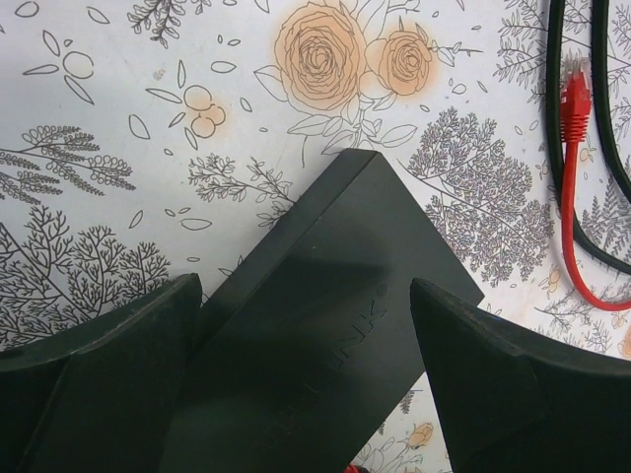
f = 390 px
### what is distance of the spot at column 465, row 356 to the camera
(in centimetres) Answer in JSON.
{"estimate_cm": 9.8}

### So how far away from us is the spot at column 557, row 125 in this picture? (in centimetres) Answer in JSON.
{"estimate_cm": 20.9}

### The spot at column 499, row 199 is how far from the camera? (in centimetres) Answer in JSON.
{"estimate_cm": 21.3}

### Distance of the spot at column 226, row 117 from the lens? (in centimetres) Answer in JSON.
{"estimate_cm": 14.1}

### Find the real distance, not the image one, between the spot at column 557, row 125 and the spot at column 226, row 117. (in centimetres) Answer in JSON.
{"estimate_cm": 18.0}

### How much distance lies between the spot at column 499, row 199 and the spot at column 473, row 441, point to point? (in centimetres) Answer in JSON.
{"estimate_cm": 15.4}

### Give the depth of the spot at column 473, row 441 relative to the camera. (in centimetres) Answer in JSON.
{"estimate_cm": 9.4}

